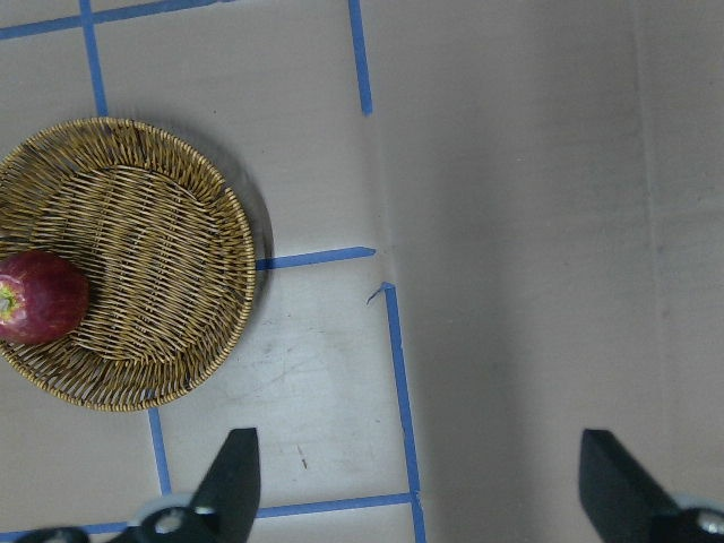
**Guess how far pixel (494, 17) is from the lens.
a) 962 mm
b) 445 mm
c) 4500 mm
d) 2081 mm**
b)

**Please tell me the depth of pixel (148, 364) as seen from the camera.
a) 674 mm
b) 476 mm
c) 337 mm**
b)

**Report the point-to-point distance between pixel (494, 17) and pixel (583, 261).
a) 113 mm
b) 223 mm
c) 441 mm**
b)

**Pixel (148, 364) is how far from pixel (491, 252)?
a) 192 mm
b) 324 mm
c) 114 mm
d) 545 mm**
b)

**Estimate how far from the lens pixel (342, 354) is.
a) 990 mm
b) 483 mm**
b)

